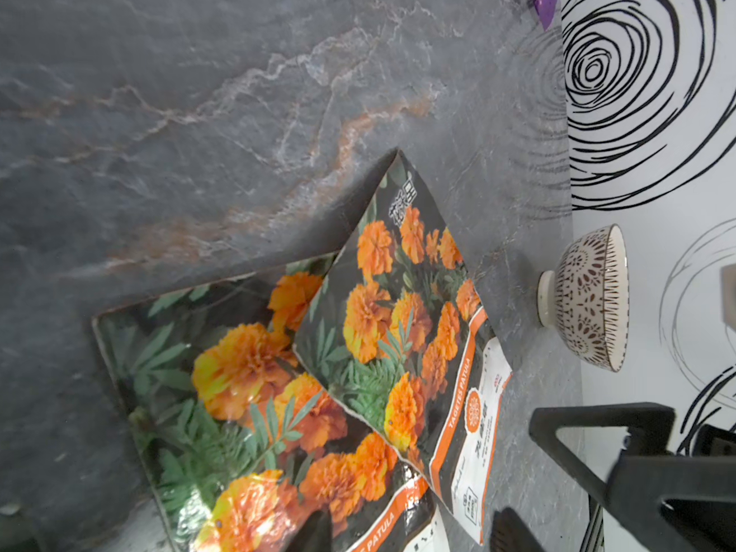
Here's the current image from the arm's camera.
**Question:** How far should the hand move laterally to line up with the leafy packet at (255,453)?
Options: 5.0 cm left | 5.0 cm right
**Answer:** 5.0 cm left

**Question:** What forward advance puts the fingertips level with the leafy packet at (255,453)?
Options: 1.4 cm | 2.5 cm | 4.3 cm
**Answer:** 2.5 cm

